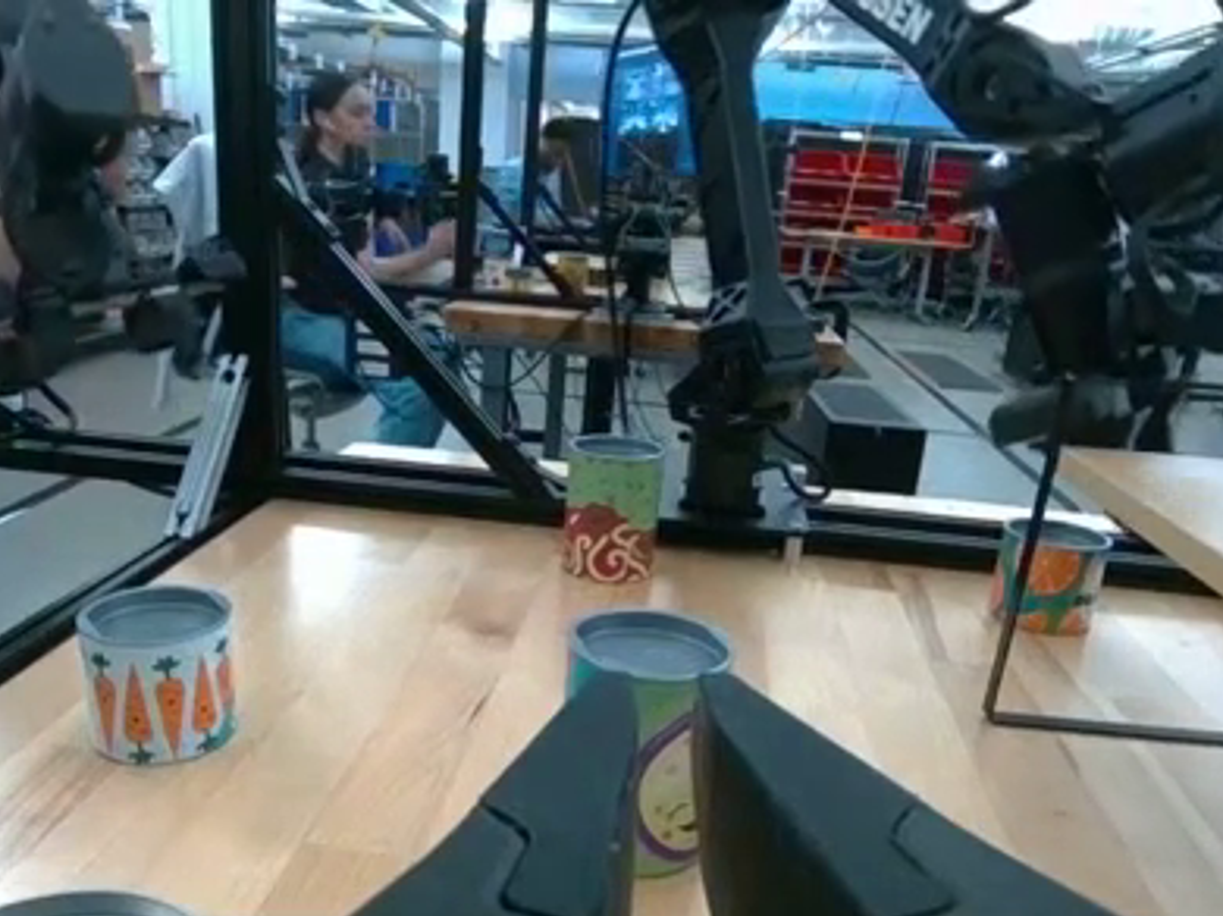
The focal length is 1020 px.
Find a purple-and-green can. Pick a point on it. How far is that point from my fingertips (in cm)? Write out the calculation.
Where the fingertips would meet: at (672, 731), depth: about 10.9 cm
Purple-and-green can: at (663, 647), depth: about 38.9 cm
Forward = object depth - fingertip depth = 38.9 - 10.9 = 28.0 cm
Right of the fingertips: about 2.4 cm
Down from the fingertips: about 1.6 cm
Distance = sqrt(forward^2 + right^2 + down^2) = sqrt(28.0^2 + 2.4^2 + 1.6^2) = 28.1 cm
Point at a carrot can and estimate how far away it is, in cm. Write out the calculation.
Location: (155, 628)
Edges: (151, 587), (162, 763)
Span in pixels = sqrt((162 - 151)^2 + (763 - 587)^2) = 176 px
True span: about 8.0 cm
Distance from the camera = focal length * true span / span in pixels = 1020 * 8.0 / 176 = 46.4 cm
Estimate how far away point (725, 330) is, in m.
0.704
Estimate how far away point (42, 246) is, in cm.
43.8
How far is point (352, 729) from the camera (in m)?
0.472
